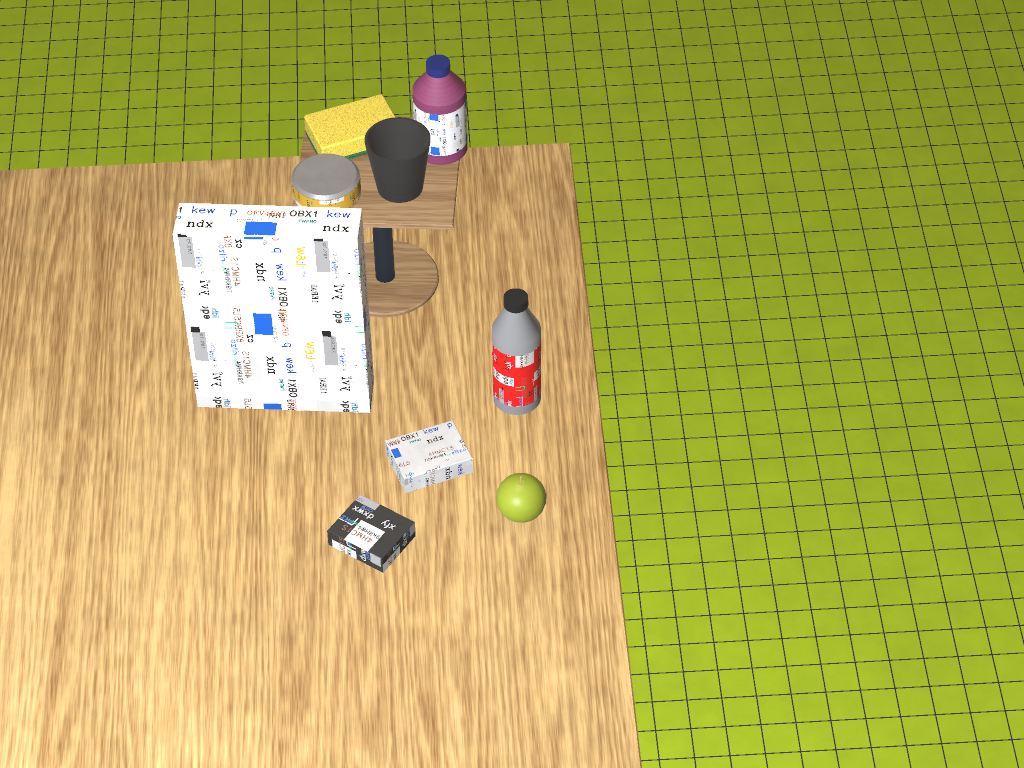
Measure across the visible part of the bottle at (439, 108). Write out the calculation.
Actual span: about 6.6 cm
Endpoints: (413, 110), (466, 108)
Span in the image = sqrt((466 - 413)^2 + (110 - 108)^2) = 53 px
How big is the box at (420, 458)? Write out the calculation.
Actual span: about 9.3 cm
Endpoints: (393, 467), (465, 445)
Span in the image = sqrt((465 - 393)^2 + (467 - 445)^2) = 75 px
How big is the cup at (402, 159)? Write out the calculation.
Actual span: about 10.3 cm
Endpoints: (391, 118), (413, 198)
Span in the image = sqrt((413 - 391)^2 + (198 - 118)^2) = 83 px
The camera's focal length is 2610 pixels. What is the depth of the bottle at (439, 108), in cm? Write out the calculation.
Distance from the camera = focal length * actual span / span in the image = 2610 * 6.6 / 53 = 325.0 cm
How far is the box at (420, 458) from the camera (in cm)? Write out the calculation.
Distance from the camera = focal length * actual span / span in the image = 2610 * 9.3 / 75 = 323.6 cm
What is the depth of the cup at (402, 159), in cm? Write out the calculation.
Distance from the camera = focal length * actual span / span in the image = 2610 * 10.3 / 83 = 323.9 cm
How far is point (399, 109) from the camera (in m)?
4.610
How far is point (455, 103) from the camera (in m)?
3.226
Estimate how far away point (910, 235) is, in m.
4.378
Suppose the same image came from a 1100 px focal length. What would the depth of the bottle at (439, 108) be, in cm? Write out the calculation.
Distance from the camera = focal length * actual span / span in the image = 1100 * 6.6 / 53 = 137.0 cm
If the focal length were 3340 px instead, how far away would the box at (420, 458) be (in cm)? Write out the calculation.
Distance from the camera = focal length * actual span / span in the image = 3340 * 9.3 / 75 = 414.2 cm
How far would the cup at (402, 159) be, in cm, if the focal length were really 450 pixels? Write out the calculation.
Distance from the camera = focal length * actual span / span in the image = 450 * 10.3 / 83 = 55.8 cm
